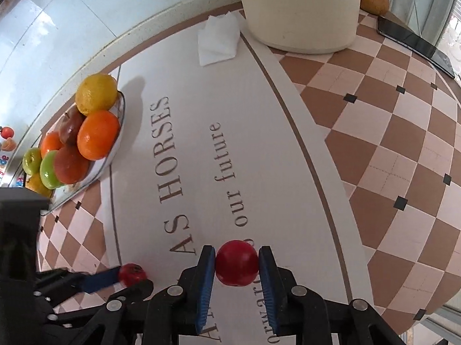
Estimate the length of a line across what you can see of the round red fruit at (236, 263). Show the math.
True size ≈ 2.9 cm
Edges: (236, 240), (236, 286)
Apparent size = 286 − 240 = 46 px
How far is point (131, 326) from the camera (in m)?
0.06
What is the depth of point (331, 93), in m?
0.18
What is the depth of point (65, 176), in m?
0.20
